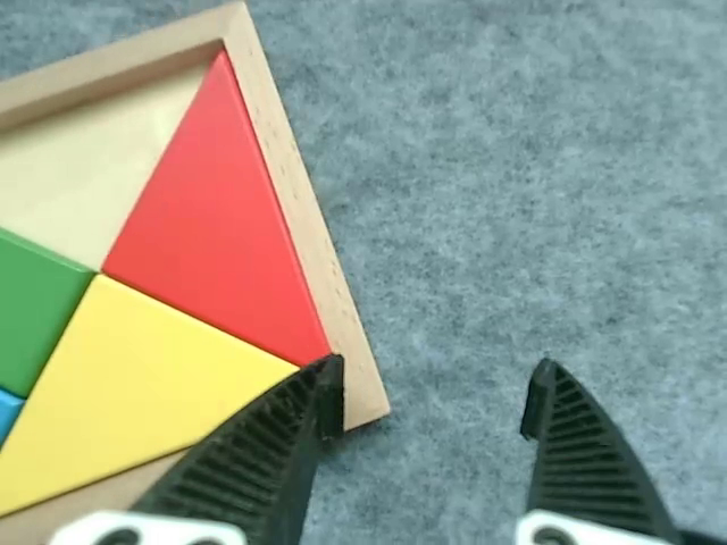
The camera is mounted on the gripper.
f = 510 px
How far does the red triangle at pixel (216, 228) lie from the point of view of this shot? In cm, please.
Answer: The camera is 13.5 cm from the red triangle at pixel (216, 228).
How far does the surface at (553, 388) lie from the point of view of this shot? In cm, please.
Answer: The camera is 10.9 cm from the surface at (553, 388).
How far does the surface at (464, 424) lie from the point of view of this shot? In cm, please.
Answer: The camera is 13.6 cm from the surface at (464, 424).
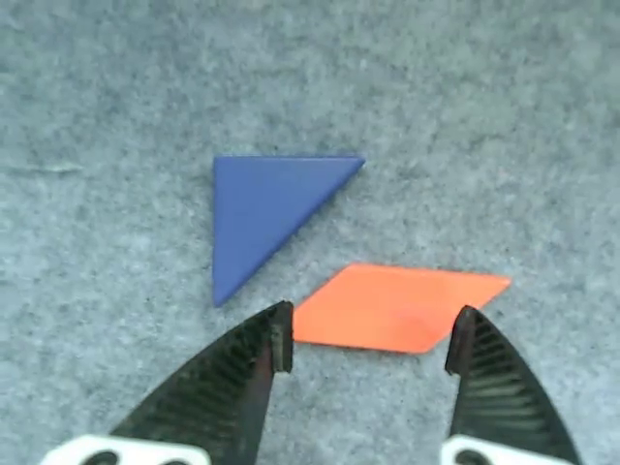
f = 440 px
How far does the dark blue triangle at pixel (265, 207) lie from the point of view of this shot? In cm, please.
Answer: The camera is 13.3 cm from the dark blue triangle at pixel (265, 207).
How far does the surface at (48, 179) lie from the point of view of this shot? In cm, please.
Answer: The camera is 14.9 cm from the surface at (48, 179).
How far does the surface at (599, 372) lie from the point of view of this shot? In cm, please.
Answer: The camera is 13.9 cm from the surface at (599, 372).
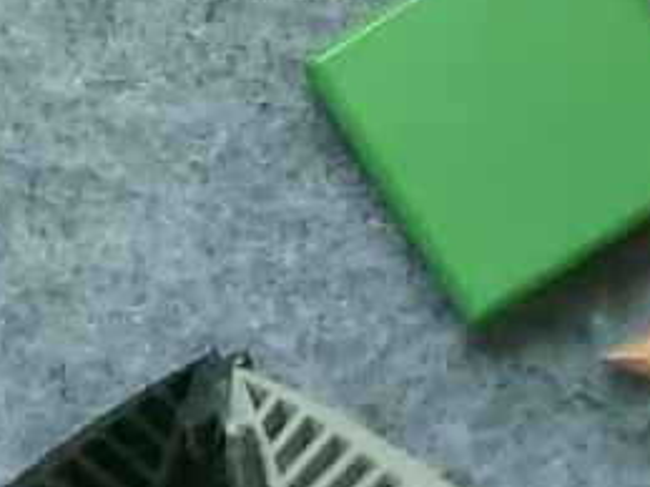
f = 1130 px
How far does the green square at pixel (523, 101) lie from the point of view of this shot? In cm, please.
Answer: The camera is 12.3 cm from the green square at pixel (523, 101).
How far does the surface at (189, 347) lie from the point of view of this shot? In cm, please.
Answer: The camera is 13.4 cm from the surface at (189, 347).
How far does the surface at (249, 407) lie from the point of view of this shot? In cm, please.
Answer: The camera is 11.8 cm from the surface at (249, 407).
